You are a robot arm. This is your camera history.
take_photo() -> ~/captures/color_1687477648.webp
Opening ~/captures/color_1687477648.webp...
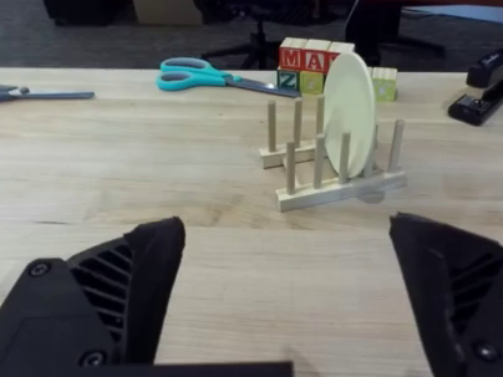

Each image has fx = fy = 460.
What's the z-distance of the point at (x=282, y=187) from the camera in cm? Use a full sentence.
The distance from the camera to the point at (x=282, y=187) is 44.4 cm.
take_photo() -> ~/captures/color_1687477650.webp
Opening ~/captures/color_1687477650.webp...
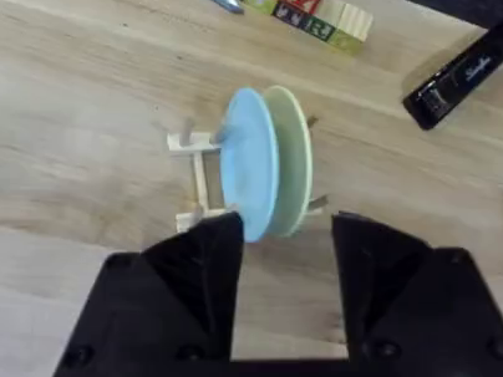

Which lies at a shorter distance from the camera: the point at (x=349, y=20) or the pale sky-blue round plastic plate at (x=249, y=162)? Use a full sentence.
Of the point at (x=349, y=20) and the pale sky-blue round plastic plate at (x=249, y=162), the shallower in depth is the pale sky-blue round plastic plate at (x=249, y=162).
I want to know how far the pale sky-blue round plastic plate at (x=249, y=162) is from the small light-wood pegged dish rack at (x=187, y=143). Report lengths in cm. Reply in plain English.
Straight-line distance, the pale sky-blue round plastic plate at (x=249, y=162) to the small light-wood pegged dish rack at (x=187, y=143): 6.9 cm.
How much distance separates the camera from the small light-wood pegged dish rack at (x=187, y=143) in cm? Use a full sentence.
From the lens, the small light-wood pegged dish rack at (x=187, y=143) is about 38.1 cm away.
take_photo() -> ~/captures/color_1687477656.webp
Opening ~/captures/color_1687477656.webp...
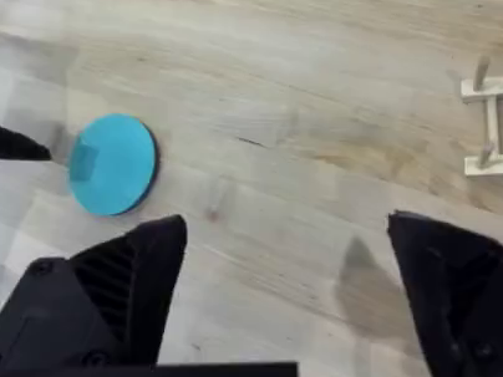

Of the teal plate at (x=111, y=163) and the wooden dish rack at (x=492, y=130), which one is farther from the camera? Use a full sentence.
Given the wooden dish rack at (x=492, y=130) and the teal plate at (x=111, y=163), the farther one from the lens is the teal plate.
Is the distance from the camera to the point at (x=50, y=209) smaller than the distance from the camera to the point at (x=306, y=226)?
No
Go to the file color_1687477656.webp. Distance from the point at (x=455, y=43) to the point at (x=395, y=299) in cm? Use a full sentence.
The straight-line distance between the point at (x=395, y=299) and the point at (x=455, y=43) is 23.7 cm.
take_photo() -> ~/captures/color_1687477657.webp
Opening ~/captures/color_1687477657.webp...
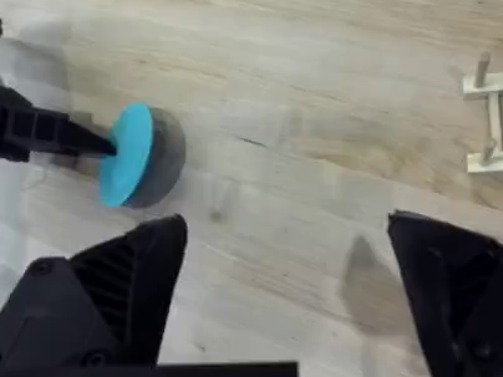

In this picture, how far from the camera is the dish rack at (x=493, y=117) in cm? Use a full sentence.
From the look of it, the dish rack at (x=493, y=117) is 37.0 cm from the camera.
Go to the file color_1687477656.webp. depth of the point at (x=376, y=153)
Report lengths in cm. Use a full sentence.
Looking through the camera, the point at (x=376, y=153) is about 41.4 cm away.
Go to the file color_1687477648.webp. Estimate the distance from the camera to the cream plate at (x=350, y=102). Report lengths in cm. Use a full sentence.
The estimated depth of the cream plate at (x=350, y=102) from the camera is 40.9 cm.
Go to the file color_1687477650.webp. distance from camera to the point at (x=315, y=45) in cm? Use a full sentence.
Looking through the camera, the point at (x=315, y=45) is about 44.5 cm away.
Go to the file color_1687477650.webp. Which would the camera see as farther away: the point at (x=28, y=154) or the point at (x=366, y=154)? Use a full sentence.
Of the two, the point at (x=28, y=154) and the point at (x=366, y=154), the farther is the point at (x=366, y=154).
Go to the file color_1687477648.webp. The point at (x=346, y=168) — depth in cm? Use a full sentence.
The point at (x=346, y=168) sits 41.1 cm from the camera.
